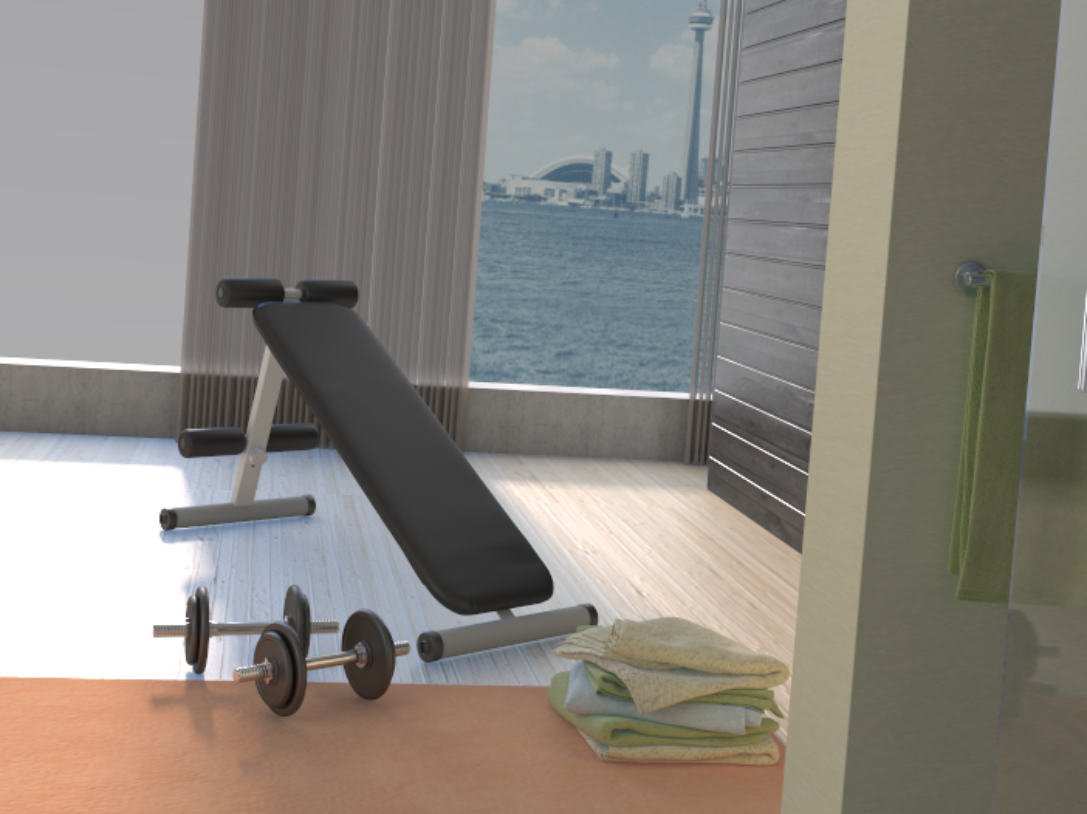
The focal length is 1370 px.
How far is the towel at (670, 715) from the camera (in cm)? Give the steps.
Opposite edges: (568, 673), (759, 726)
Actual size ≈ 39.0 cm
Size in pixels = √((759 − 568)² + (726 − 673)²) = 198 px
Distance from the camera = focal length × actual size ÷ size in pixels = 1370 × 39.0 ÷ 198 = 269.8 cm
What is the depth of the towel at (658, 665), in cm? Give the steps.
Opposite edges: (556, 650), (788, 677)
Actual size ≈ 45.9 cm
Size in pixels = √((788 − 556)² + (677 − 650)²) = 234 px
Distance from the camera = focal length × actual size ÷ size in pixels = 1370 × 45.9 ÷ 234 = 268.7 cm
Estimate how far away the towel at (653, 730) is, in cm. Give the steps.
Opposite edges: (549, 686), (772, 735)
Actual size ≈ 44.8 cm
Size in pixels = √((772 − 549)² + (735 − 686)²) = 228 px
Distance from the camera = focal length × actual size ÷ size in pixels = 1370 × 44.8 ÷ 228 = 269.2 cm
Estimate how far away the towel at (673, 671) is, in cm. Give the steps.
Opposite edges: (563, 656), (773, 656)
Actual size ≈ 41.6 cm
Size in pixels = 773 − 563 = 210 px
Distance from the camera = focal length × actual size ÷ size in pixels = 1370 × 41.6 ÷ 210 = 271.4 cm
